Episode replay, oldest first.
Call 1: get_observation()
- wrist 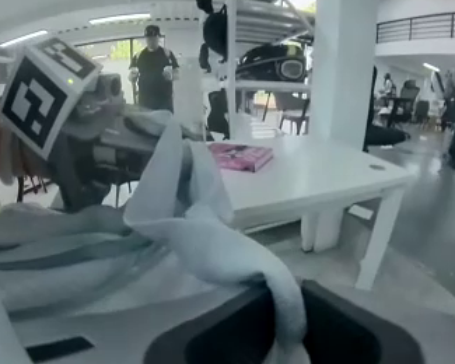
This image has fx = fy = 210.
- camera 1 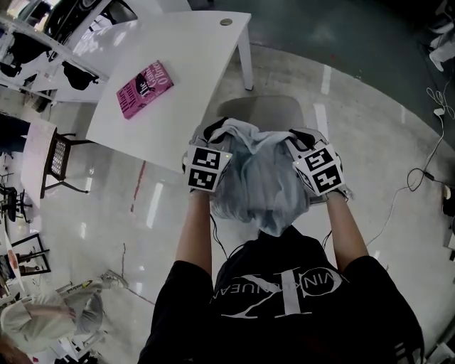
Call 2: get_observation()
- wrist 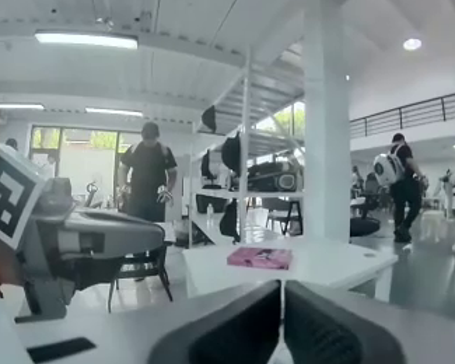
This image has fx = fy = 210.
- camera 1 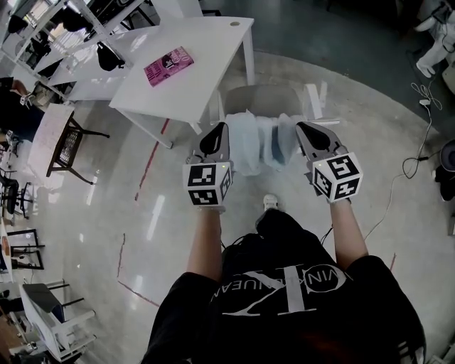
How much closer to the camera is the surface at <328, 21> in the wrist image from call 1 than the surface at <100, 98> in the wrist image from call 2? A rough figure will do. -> 3.07m
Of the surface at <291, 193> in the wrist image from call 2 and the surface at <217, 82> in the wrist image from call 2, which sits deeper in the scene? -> the surface at <217, 82> in the wrist image from call 2
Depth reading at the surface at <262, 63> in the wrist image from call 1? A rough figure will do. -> 1.09m
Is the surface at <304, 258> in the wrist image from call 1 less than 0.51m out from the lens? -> no
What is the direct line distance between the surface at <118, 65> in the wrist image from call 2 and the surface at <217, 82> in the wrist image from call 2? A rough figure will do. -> 1.64m
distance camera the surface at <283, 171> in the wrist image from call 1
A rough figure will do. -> 0.59m
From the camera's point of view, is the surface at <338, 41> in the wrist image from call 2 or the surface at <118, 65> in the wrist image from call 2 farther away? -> the surface at <118, 65> in the wrist image from call 2
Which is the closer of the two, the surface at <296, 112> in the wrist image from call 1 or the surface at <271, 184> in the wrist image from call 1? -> the surface at <271, 184> in the wrist image from call 1
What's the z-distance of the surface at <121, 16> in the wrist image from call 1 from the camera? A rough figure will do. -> 3.29m
